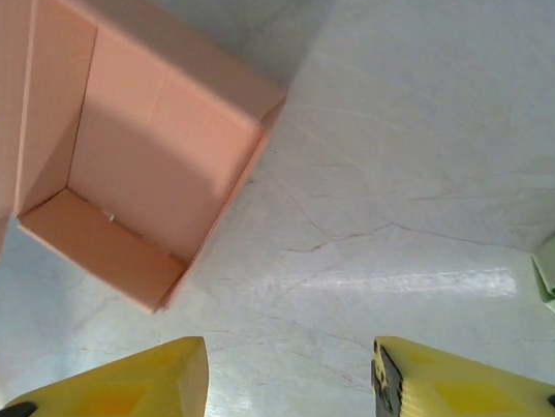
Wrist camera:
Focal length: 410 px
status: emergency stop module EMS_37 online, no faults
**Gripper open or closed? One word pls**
Open

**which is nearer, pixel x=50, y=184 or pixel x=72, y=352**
Pixel x=50, y=184

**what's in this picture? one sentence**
A wrist camera view of an open cardboard box on a light veined surface, with two yellow gripper fingers at the bottom and a bit of something green at the right edge.

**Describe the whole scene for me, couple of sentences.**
An empty, open cardboard box sits at the upper left on a pale, marble-like surface with thin veins and a bright glare streak. Two yellow gripper fingers come in from the bottom edge, and part of a green object shows at the right edge.

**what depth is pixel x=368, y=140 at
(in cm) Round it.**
20 centimeters

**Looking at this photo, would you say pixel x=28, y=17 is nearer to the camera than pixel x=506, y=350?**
Yes

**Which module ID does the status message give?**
The status message gives module EMS_37.

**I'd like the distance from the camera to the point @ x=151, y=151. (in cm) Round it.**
24 centimeters

